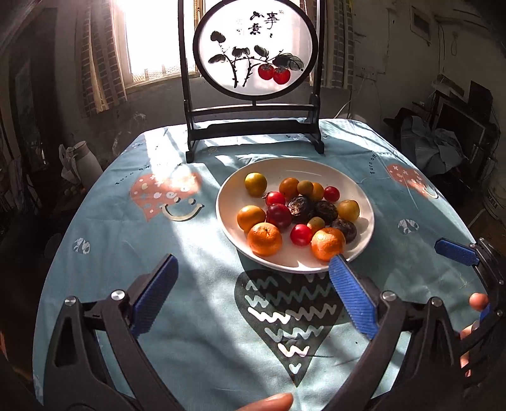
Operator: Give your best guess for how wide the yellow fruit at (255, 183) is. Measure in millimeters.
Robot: 38 mm
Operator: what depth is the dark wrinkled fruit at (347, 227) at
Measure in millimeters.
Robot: 258 mm
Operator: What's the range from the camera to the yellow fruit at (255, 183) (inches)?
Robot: 13.0 in
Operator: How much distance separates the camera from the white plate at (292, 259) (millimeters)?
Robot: 248 mm
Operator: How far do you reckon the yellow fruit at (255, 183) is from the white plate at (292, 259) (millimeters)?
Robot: 144 mm
